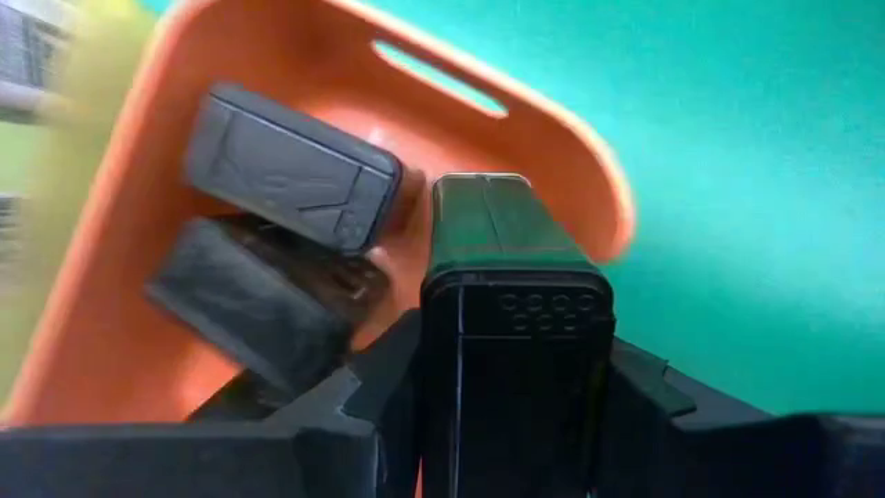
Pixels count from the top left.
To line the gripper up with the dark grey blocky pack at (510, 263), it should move 0.1 cm right and 2.7 cm up.
